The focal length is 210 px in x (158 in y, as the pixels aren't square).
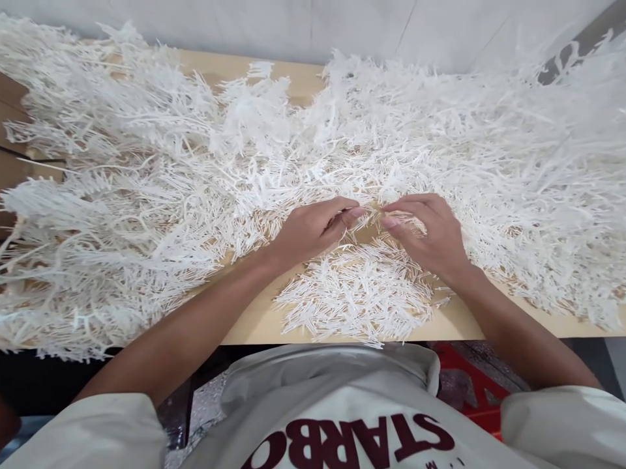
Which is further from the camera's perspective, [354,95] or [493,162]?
[354,95]

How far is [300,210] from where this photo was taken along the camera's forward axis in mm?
223

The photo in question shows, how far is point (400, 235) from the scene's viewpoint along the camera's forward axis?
21.4cm

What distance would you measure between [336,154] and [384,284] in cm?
26.3

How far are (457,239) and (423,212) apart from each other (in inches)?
2.06

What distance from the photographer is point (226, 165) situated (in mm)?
277

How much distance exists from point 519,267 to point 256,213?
397 millimetres

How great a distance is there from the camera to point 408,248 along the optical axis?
21.8 centimetres

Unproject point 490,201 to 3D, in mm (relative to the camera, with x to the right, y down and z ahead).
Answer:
(271, -66, 288)

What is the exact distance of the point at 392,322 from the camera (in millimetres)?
260

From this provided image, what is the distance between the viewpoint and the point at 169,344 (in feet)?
0.69

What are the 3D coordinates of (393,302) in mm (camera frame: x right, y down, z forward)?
(109, 122, 268)

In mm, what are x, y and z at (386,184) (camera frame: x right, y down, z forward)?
(96, -87, 261)

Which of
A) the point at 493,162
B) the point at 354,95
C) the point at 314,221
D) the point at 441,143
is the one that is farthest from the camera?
the point at 354,95

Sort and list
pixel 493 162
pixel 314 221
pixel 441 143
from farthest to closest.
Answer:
1. pixel 441 143
2. pixel 493 162
3. pixel 314 221

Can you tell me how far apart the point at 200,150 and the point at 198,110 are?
5.7 centimetres

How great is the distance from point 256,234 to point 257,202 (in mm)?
61

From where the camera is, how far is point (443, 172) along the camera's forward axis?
0.956 ft

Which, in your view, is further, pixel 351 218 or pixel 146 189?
pixel 146 189

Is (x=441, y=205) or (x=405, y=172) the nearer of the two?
(x=441, y=205)

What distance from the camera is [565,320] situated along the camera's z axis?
27.6cm

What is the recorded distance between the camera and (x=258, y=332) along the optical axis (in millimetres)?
269

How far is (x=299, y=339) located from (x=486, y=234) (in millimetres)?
336
